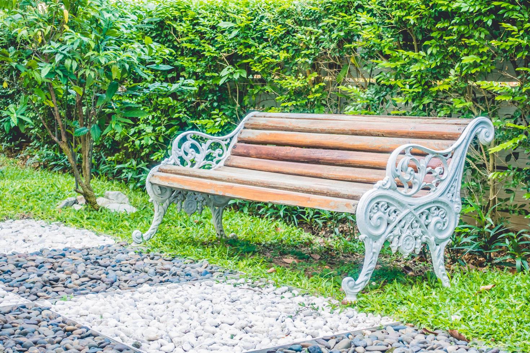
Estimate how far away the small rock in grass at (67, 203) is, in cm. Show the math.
Edge pixels: (57, 206), (77, 201)
Physical size ≈ 23.0 cm
Size in pixels = √((77 - 57)² + (206 - 201)²) = 21 px
Focal length ≈ 560 px
Depth = focal length · physical size / size in pixels = 560 · 23.0 / 21 = 613.3 cm
